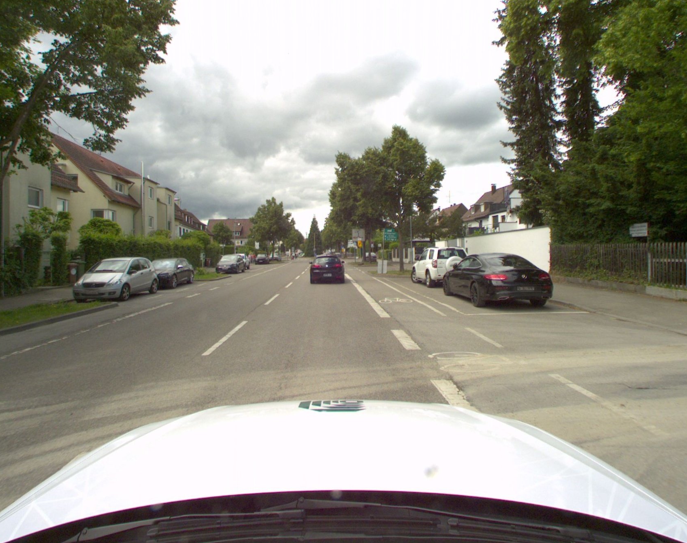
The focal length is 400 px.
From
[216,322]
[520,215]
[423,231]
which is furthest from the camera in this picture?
[423,231]

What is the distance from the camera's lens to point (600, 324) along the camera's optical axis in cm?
807

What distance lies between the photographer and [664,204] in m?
11.2

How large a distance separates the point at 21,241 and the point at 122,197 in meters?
19.8

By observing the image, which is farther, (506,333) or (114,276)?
(114,276)

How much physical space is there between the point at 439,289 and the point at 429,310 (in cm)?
564

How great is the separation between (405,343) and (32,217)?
2034 centimetres

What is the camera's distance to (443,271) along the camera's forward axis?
633 inches

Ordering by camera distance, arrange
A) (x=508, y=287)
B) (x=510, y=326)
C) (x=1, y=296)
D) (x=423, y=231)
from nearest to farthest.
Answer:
(x=510, y=326) < (x=508, y=287) < (x=1, y=296) < (x=423, y=231)

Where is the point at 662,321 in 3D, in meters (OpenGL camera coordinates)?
(6.23, -0.95, -8.15)

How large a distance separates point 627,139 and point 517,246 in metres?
9.30

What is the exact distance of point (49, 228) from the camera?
18.0 meters

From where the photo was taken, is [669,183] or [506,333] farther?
[669,183]

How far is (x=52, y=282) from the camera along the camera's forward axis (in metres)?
17.1

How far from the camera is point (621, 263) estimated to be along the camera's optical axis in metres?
12.7

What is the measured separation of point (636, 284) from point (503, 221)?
120 ft

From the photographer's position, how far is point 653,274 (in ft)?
37.2

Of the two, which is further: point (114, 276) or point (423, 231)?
point (423, 231)

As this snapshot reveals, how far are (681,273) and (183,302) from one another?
14.3m

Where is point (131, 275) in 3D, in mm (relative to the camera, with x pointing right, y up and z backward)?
(-8051, -130, -14609)

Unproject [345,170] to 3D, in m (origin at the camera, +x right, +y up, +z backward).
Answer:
(0.06, 6.23, -24.46)

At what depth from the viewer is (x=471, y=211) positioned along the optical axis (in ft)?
216

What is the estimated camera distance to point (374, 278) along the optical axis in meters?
22.5
